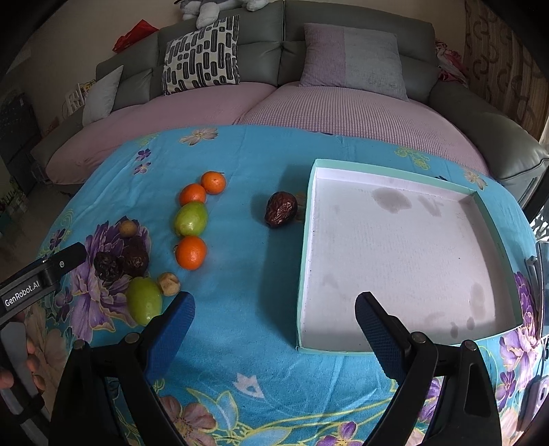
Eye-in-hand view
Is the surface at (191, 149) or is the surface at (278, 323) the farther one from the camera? The more distant is the surface at (191, 149).
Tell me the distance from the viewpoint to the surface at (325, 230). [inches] Roughly 9.0 inches from the viewpoint.
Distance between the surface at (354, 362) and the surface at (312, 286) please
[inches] Somewhere around 3.2 inches.
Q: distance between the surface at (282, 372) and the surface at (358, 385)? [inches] It comes to 2.6 inches.
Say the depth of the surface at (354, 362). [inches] Estimated at 5.7 inches.
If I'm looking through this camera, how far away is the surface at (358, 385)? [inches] That's 5.2 inches.
